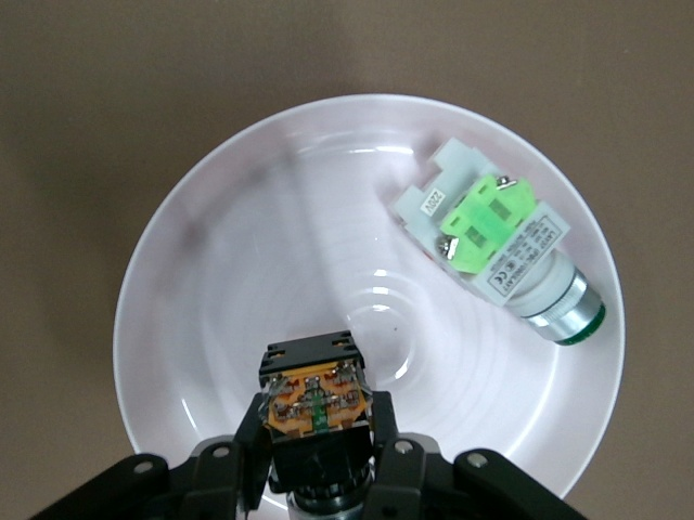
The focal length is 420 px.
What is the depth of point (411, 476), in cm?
10.2
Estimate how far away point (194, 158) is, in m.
0.153
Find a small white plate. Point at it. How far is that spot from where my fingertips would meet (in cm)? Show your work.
Where the fingertips would meet: pixel (321, 414), depth ≈ 16.4 cm
Small white plate: pixel (275, 243), depth ≈ 15.7 cm
Ahead = object depth - fingertip depth = 15.7 - 16.4 = -0.7 cm
Right of the fingertips ≈ -1.7 cm
Down from the fingertips ≈ -6.7 cm
Straight-line distance = sqrt(ahead^2 + right^2 + down^2) = sqrt((-0.7)^2 + (-1.7)^2 + (-6.7)^2) = 6.9 cm
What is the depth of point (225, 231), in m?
0.153
